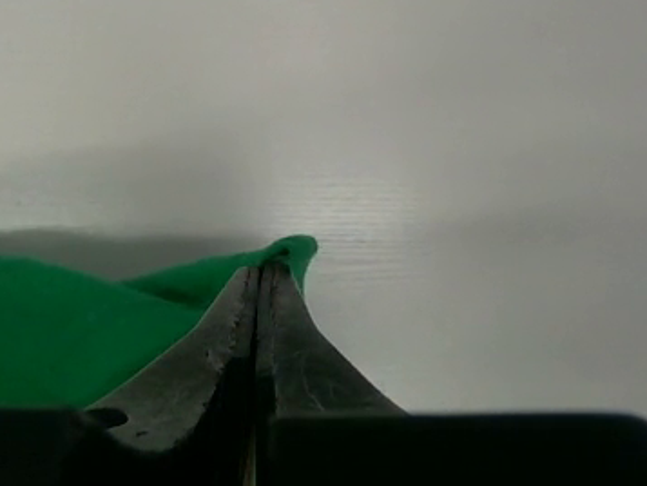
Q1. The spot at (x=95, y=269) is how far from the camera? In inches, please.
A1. 15.4 inches.

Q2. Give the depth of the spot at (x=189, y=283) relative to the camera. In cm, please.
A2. 39.3 centimetres.

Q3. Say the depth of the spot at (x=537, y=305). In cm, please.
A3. 42.6 centimetres.

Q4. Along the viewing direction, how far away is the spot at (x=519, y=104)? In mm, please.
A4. 422 millimetres.

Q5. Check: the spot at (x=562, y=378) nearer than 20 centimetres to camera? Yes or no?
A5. No.

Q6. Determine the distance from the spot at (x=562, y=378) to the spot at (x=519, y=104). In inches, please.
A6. 6.3 inches.

